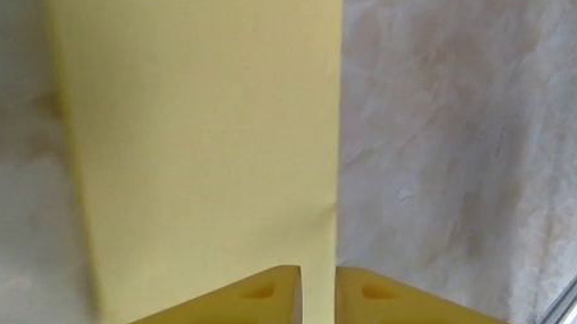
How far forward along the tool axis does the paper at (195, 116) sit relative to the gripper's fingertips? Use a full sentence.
Only counting the approach direction, the paper at (195, 116) is forward of the fingertip plane by 62 millimetres.
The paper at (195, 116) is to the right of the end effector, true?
no
